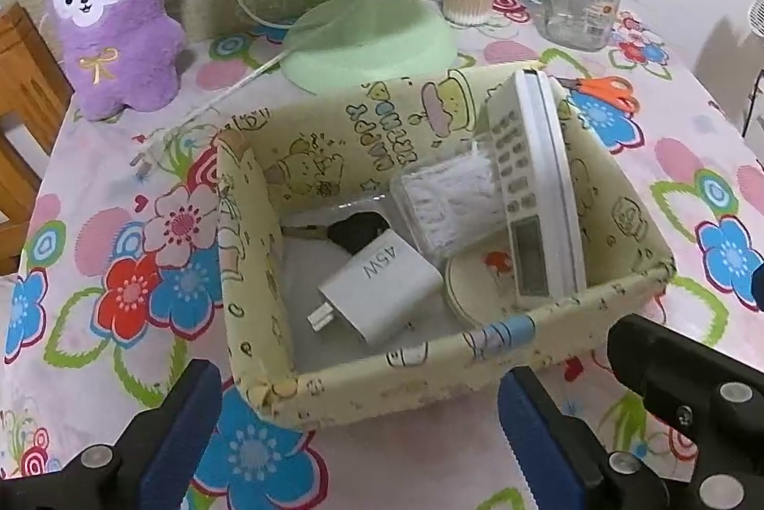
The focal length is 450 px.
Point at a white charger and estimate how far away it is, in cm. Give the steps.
Location: (381, 297)
Edge pixels: (343, 267), (402, 326)
Size in the image = √((402 - 343)² + (326 - 267)²) = 83 px
Physical size ≈ 4.6 cm
Distance = focal length × physical size / size in the image = 450 × 4.6 / 83 = 24.9 cm
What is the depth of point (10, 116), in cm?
44.9
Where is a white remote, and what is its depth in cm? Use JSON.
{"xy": [534, 182], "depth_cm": 20.1}
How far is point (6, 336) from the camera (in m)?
0.286
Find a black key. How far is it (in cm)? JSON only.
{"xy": [358, 231], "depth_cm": 29.2}
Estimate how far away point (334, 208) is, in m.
0.301
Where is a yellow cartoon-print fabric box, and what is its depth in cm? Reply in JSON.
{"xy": [636, 215], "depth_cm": 18.3}
